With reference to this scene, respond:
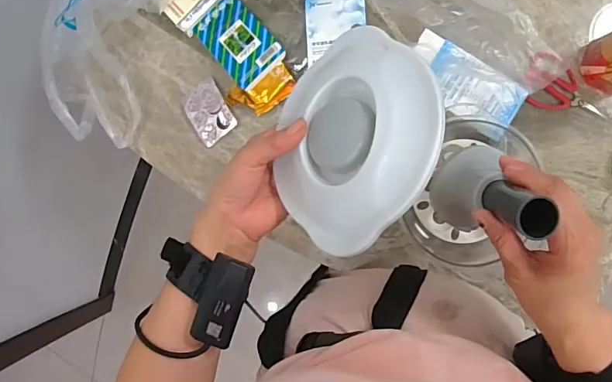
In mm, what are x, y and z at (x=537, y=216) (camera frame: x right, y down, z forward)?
(136, 15, 257)

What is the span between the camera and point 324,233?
1.193ft

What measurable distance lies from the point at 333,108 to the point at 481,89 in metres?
0.221

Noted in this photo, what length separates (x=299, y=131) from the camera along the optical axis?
37.5 centimetres

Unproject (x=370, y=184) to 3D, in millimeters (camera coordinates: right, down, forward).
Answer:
(46, -4, 337)

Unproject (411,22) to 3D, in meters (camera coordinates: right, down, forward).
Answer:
(0.119, -0.207, 0.550)

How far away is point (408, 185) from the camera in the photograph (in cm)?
32.2

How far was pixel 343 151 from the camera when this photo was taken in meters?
0.366

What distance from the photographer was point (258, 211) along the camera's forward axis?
40.1 cm

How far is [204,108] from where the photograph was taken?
1.927 ft

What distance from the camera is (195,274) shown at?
15.19 inches

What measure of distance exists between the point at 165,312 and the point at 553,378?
1.083 feet

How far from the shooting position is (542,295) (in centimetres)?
29.5

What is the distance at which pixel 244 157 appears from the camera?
38.6 cm
